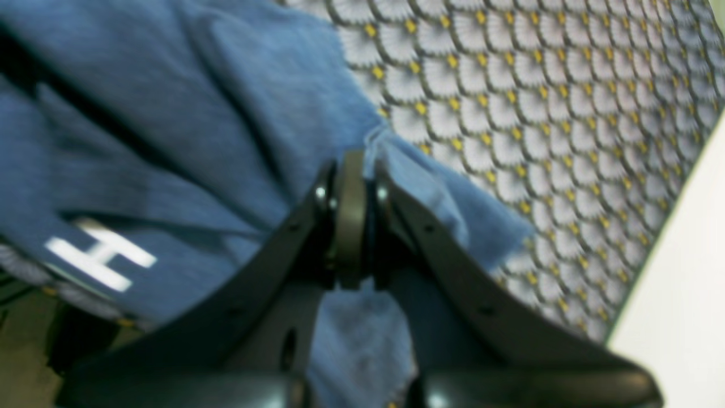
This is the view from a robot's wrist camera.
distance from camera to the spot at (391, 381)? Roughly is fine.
Maybe 21 centimeters.
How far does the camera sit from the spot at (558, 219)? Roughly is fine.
Looks like 26 centimeters.
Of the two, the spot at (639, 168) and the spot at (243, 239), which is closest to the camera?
The spot at (243, 239), it seems.
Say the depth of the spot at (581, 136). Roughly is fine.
Estimated at 26 centimeters.
